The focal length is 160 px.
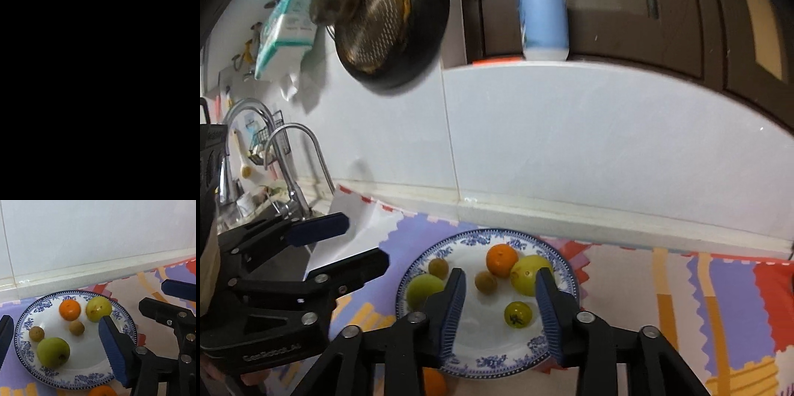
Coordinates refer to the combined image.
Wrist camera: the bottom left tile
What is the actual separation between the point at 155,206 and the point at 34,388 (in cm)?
46.2

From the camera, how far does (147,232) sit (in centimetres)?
39.7

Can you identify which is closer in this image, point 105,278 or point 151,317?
point 151,317

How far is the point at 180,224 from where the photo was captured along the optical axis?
1.463 feet

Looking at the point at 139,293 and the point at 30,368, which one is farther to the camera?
the point at 139,293

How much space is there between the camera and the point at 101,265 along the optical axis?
0.389 metres

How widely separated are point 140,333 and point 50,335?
6.62 inches

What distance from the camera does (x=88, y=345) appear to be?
10.90 inches

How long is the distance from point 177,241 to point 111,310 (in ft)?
1.179

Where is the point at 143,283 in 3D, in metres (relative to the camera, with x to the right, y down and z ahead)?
(0.124, -0.034, 0.431)

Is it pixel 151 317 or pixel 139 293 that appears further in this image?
pixel 139 293

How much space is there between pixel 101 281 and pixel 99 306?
12.2 cm

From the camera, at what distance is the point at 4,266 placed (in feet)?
0.917

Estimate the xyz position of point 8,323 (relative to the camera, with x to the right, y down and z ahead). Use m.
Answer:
(-0.059, 0.019, 0.099)

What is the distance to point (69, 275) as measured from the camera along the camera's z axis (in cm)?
35.9

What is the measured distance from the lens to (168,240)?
0.459 meters

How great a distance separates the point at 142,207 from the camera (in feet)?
1.121
